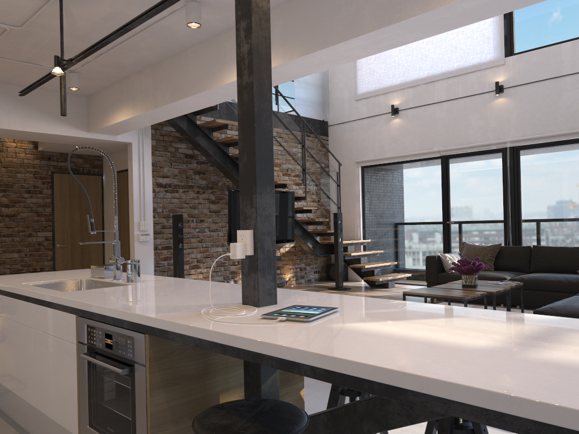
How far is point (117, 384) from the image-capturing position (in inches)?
77.7

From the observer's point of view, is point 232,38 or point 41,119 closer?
point 232,38

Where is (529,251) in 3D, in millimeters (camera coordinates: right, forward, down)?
(3060, 6391, 345)

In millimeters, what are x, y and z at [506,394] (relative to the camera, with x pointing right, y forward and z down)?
(383, 885, 300)

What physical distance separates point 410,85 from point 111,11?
17.9ft

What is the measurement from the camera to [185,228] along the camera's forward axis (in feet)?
23.3

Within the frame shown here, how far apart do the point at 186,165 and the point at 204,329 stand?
586 cm

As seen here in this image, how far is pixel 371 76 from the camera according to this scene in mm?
8626

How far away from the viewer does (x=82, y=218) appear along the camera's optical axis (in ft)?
25.7

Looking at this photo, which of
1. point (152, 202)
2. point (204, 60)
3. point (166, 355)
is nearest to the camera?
point (166, 355)

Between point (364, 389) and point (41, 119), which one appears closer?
point (364, 389)

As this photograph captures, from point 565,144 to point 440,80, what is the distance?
2097mm

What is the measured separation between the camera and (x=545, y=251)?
20.5 feet

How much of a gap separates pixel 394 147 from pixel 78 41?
17.6ft

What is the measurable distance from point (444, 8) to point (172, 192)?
16.1ft

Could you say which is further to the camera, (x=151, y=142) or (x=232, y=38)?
(x=151, y=142)

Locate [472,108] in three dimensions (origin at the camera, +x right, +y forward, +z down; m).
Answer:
(2.70, 7.37, -1.71)

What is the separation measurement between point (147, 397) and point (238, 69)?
128 centimetres

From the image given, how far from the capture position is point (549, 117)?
21.7ft

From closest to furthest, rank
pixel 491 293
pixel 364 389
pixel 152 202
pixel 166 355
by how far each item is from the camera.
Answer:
pixel 364 389, pixel 166 355, pixel 491 293, pixel 152 202

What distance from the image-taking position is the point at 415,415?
1427 millimetres

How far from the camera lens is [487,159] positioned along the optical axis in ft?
24.0

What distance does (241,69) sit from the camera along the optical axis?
1949 millimetres
